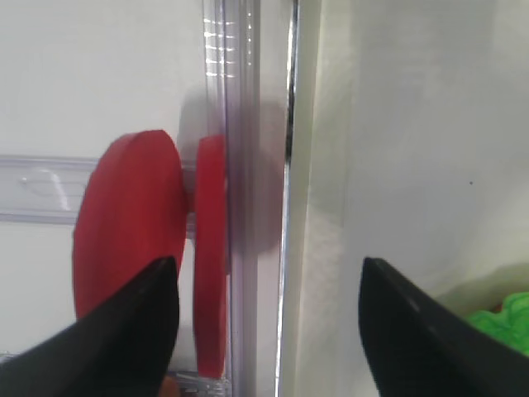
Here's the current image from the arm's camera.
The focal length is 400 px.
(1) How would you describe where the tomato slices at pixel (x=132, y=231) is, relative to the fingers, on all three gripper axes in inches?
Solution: 1.6 inches to the left; 0.4 inches up; 0.3 inches forward
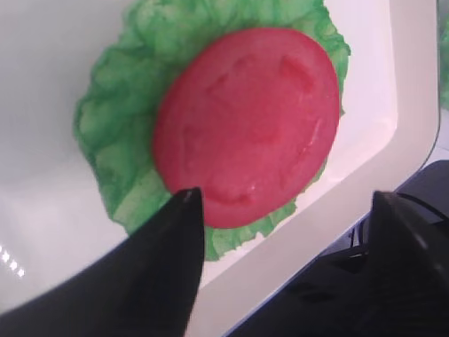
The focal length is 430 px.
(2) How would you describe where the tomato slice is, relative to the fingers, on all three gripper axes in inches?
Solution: 0.6 inches to the left; 0.2 inches up; 1.8 inches forward
